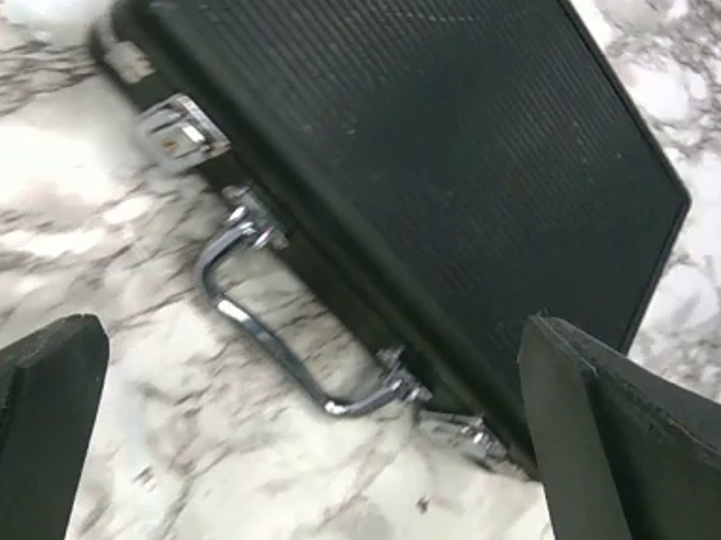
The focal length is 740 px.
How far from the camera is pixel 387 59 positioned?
1.008 ft

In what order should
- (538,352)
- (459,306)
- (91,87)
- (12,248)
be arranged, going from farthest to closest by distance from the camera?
(459,306)
(91,87)
(12,248)
(538,352)

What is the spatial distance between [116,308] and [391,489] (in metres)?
0.168

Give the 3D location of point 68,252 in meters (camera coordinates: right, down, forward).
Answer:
(-0.114, -0.007, 0.286)

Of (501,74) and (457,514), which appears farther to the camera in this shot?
(457,514)

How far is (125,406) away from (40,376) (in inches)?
7.45

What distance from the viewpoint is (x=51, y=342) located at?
0.122m

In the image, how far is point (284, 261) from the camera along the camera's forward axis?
338 millimetres

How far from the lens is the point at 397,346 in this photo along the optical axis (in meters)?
0.337

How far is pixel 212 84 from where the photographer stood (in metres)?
0.261

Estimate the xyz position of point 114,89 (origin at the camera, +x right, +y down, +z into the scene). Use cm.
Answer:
(-10.2, -7.5, 30.1)

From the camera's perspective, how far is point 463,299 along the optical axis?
326 mm

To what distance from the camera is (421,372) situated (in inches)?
13.46

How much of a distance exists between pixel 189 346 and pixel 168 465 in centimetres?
4.9

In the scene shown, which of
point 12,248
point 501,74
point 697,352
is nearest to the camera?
point 12,248

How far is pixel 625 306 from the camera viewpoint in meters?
0.400

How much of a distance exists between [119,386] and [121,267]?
4.8 centimetres

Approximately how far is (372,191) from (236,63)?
0.243ft

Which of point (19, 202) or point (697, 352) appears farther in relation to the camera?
point (697, 352)

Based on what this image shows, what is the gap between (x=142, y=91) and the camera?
281mm

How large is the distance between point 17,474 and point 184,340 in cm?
20.7

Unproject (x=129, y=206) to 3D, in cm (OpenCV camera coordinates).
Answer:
(-9.5, -2.6, 30.2)
